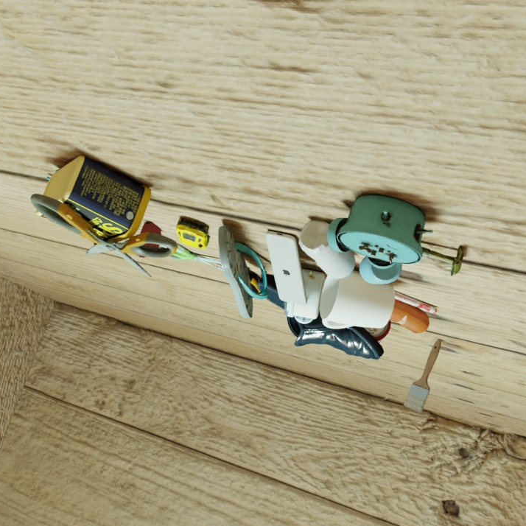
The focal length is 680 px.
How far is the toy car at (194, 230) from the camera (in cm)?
105.1
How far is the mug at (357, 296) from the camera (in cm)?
100.2
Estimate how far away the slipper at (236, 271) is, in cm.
106.1
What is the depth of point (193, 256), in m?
1.23
